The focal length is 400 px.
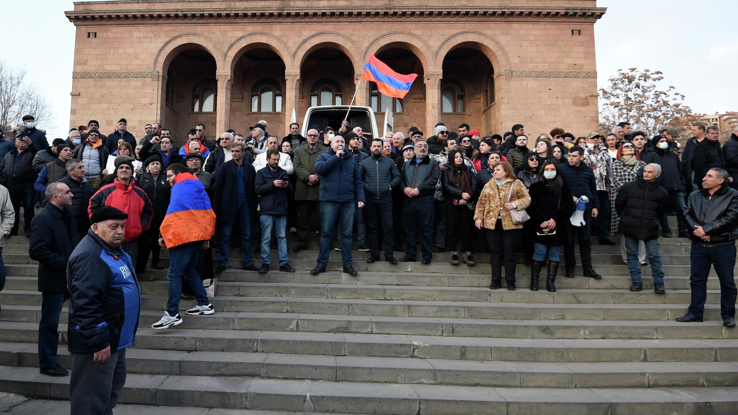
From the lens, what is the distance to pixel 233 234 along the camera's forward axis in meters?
7.94

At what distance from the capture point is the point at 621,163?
838 cm

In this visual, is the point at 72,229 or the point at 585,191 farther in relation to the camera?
the point at 585,191

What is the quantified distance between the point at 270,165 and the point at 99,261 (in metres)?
4.33

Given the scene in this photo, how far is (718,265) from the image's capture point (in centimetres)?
589

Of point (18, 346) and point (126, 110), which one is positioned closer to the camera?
point (18, 346)

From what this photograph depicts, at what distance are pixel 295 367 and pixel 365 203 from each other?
11.6ft

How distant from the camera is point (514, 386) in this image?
4.70 m

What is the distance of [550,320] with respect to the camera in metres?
6.01

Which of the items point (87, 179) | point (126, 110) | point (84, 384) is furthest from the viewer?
point (126, 110)

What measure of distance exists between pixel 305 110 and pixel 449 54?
9.51 m

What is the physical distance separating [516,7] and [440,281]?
19.8m

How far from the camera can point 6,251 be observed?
7977mm

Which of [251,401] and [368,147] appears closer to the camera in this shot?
[251,401]

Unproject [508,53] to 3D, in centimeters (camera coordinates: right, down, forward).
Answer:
(746, -822, 2161)

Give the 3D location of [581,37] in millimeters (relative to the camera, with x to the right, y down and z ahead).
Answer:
(11454, -9178, 21781)

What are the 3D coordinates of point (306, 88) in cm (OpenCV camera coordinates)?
(-392, -745, 2525)

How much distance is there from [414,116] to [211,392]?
871 inches

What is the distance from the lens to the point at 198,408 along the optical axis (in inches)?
168

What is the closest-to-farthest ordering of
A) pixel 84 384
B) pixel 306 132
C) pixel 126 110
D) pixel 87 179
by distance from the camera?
pixel 84 384 → pixel 87 179 → pixel 306 132 → pixel 126 110

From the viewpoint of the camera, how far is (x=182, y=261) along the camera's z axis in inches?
213

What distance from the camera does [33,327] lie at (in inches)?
227

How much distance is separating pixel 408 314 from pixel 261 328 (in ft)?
6.93
